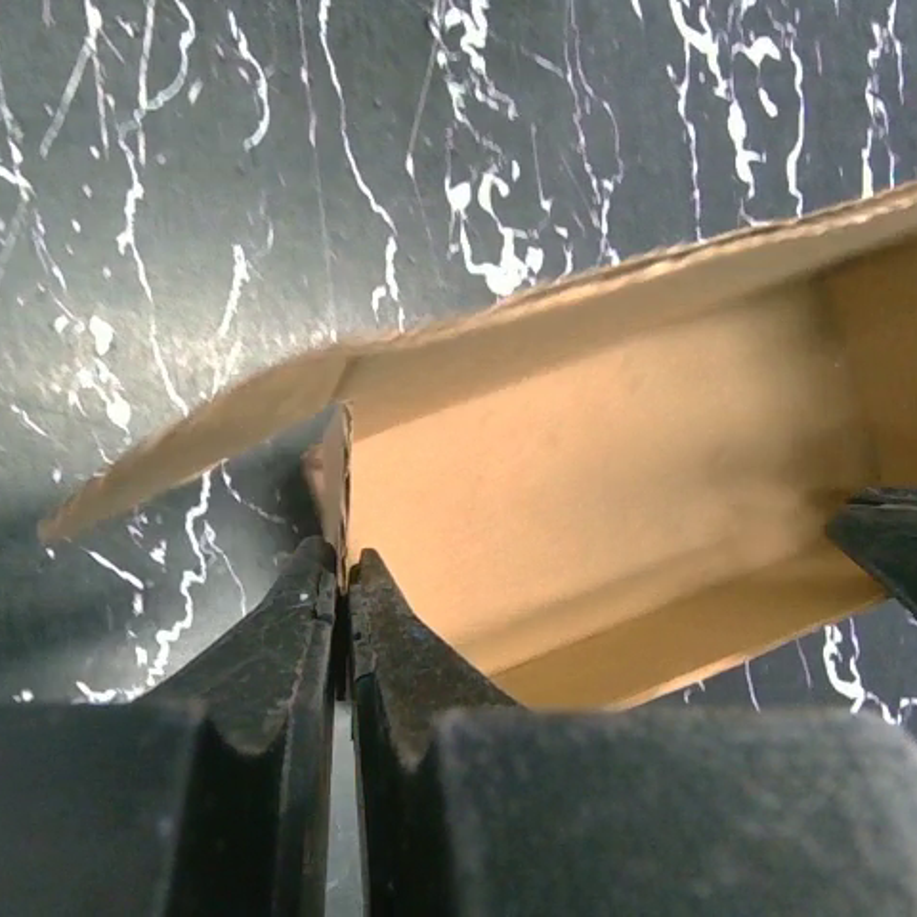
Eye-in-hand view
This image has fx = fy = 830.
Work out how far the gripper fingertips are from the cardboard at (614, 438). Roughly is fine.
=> roughly 0.15 meters
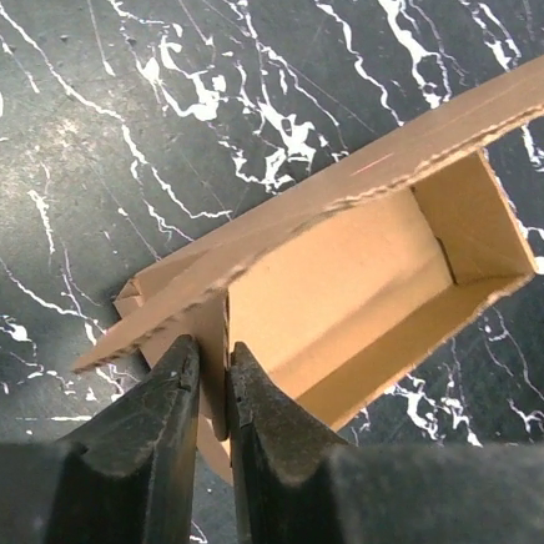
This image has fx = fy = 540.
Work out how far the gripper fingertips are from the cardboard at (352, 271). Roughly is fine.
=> roughly 0.16 meters
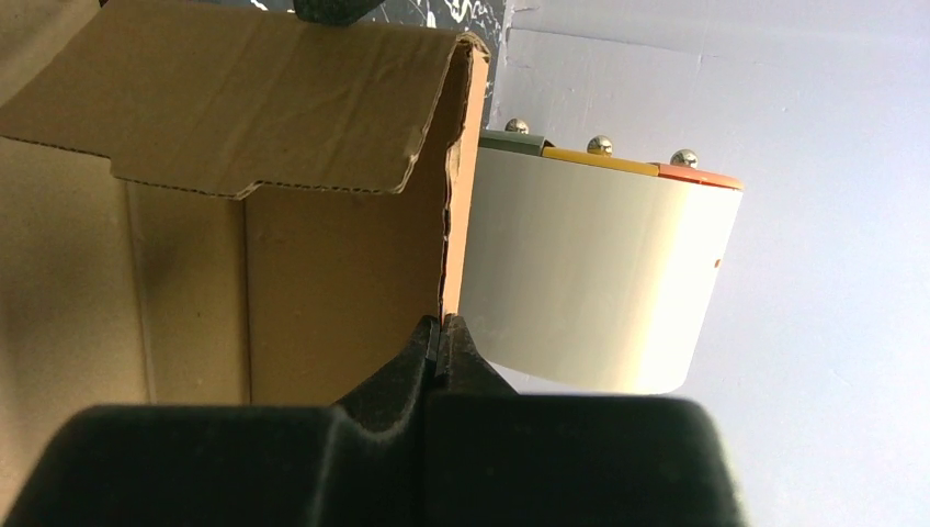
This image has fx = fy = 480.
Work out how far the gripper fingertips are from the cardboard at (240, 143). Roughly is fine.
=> roughly 0.08 meters
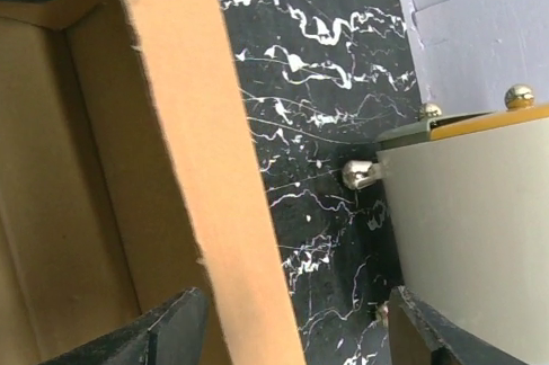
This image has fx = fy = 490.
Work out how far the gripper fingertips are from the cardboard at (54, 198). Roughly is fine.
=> roughly 0.13 meters
